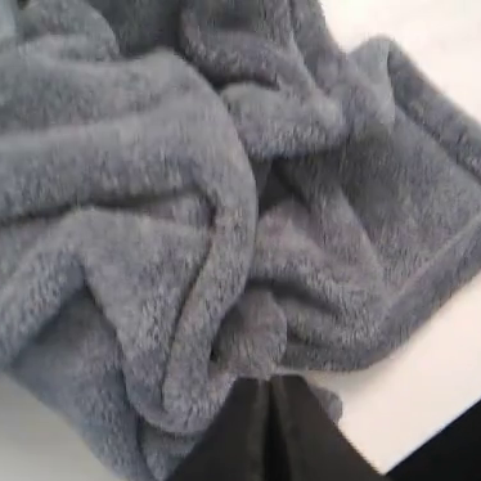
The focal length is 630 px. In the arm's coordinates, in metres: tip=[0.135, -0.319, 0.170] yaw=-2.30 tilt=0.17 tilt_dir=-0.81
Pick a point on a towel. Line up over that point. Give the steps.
Towel: pixel (152, 219)
Spot straight below the gripper: (262, 284)
Error right in the image: about -0.038 m
Error up in the image: about 0.034 m
Image right, in the arm's axes = (cos(yaw), sin(yaw)) = (cos(-2.30), sin(-2.30)) = (-0.666, -0.746)
Image up, in the arm's axes = (-sin(yaw), cos(yaw)) = (0.746, -0.666)
Move = error right * image right + error up * image up = -0.038 * (-0.666, -0.746) + 0.034 * (0.746, -0.666) = (0.051, 0.006) m
Goal = tip + move = (0.135, -0.319) + (0.051, 0.006) = (0.186, -0.313) m
Distance to move = sqrt(0.051^2 + 0.006^2) = 0.051 m
Lined up before the move (within 0.02 m)? 0.051 >= 0.02, so no
